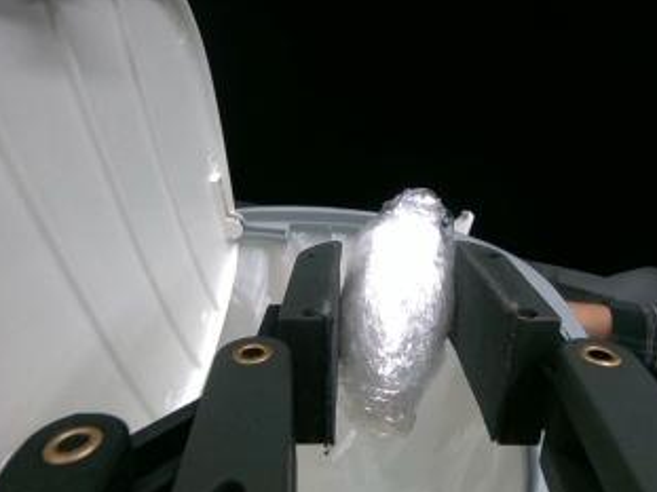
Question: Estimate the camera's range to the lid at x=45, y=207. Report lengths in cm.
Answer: Roughly 12 centimeters.

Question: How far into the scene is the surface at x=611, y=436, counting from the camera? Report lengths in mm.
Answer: Roughly 53 millimeters.

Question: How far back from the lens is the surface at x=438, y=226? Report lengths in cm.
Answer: Roughly 11 centimeters.

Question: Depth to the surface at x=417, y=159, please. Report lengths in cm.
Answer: Roughly 127 centimeters.

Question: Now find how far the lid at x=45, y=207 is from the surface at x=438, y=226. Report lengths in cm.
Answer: Roughly 10 centimeters.

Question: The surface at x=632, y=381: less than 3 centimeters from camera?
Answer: No.

